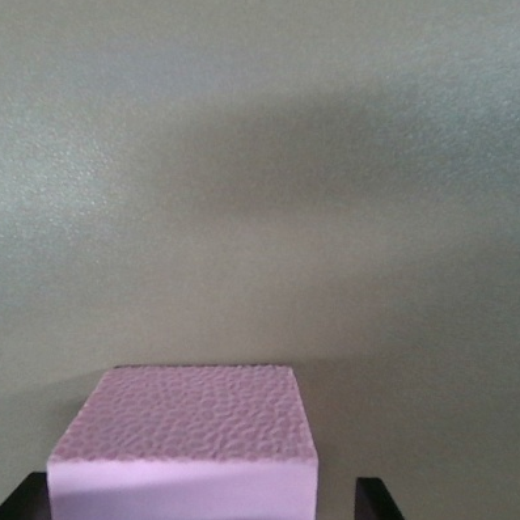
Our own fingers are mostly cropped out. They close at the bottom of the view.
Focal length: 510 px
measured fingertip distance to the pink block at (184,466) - 6.1 centimetres
